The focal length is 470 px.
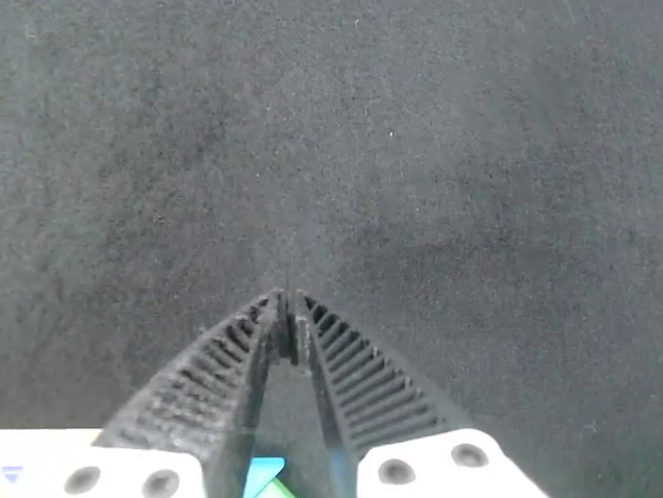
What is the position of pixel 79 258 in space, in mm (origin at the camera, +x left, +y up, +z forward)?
(92, -4, 172)

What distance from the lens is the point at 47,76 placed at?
7.00 inches

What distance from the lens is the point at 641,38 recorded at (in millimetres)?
193

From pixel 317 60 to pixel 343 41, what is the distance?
13 millimetres

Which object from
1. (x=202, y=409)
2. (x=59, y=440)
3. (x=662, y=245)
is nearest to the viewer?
(x=202, y=409)

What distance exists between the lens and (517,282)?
0.593 ft

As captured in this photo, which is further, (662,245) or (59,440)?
(662,245)

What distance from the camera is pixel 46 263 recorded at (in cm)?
17.2

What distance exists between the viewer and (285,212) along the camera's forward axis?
17.8 cm

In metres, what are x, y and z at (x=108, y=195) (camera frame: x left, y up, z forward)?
(0.083, 0.020, 0.175)

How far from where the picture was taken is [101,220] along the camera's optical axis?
6.85 inches

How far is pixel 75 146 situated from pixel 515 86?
0.562 ft

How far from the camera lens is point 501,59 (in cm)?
18.9

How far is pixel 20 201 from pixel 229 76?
0.296ft

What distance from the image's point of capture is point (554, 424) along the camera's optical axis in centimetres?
17.6

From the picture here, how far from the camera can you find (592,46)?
0.19m

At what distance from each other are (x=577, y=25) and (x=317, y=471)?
200 mm

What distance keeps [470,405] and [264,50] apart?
15.6 cm

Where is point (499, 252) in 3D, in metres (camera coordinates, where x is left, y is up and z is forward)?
(-0.064, -0.001, 0.181)

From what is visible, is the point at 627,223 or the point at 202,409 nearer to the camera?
the point at 202,409

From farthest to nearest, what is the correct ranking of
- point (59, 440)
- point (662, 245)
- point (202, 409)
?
point (662, 245) → point (59, 440) → point (202, 409)

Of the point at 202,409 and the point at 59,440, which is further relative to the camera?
the point at 59,440

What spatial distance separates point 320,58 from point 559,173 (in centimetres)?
10.4
